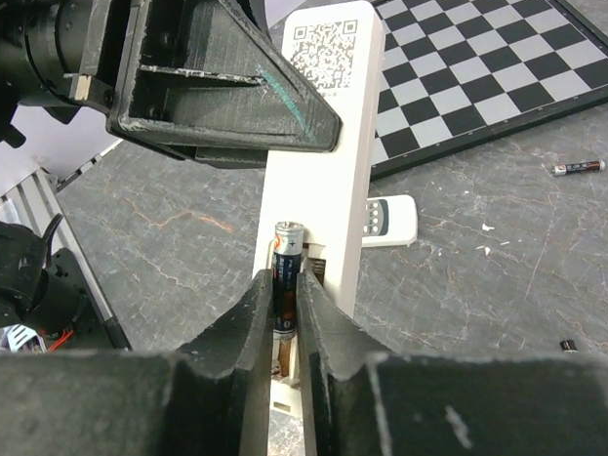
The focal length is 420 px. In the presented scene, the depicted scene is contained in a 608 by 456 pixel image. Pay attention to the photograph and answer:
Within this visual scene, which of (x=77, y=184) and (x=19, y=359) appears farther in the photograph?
(x=77, y=184)

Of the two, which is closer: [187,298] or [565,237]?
[565,237]

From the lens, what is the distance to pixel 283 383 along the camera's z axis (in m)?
0.14

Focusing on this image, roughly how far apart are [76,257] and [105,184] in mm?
123

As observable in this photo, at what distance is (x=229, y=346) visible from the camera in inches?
3.19

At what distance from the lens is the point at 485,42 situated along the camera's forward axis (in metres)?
0.52

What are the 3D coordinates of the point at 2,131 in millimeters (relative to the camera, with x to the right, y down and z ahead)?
(-169, -54, 229)

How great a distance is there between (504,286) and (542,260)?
0.04 meters

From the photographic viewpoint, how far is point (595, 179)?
0.41m

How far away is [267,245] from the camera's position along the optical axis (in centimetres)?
15.5

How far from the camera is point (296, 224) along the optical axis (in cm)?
14.5

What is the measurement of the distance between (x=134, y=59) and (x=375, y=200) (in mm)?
320

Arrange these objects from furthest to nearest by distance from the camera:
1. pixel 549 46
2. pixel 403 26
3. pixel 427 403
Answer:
pixel 403 26 → pixel 549 46 → pixel 427 403

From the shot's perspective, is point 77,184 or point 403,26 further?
point 77,184

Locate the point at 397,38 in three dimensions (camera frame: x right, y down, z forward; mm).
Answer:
(124, -252, 565)

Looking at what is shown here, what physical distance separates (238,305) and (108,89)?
4.20 inches

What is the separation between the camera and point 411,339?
376 millimetres

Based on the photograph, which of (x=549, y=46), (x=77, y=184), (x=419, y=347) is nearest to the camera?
(x=419, y=347)

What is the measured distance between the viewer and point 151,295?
482 millimetres

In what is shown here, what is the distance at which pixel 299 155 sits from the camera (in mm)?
153

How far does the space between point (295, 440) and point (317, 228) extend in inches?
10.94

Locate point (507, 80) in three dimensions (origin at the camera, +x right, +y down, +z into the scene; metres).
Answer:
(0.226, -0.164, 0.474)

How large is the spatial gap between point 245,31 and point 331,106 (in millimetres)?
46
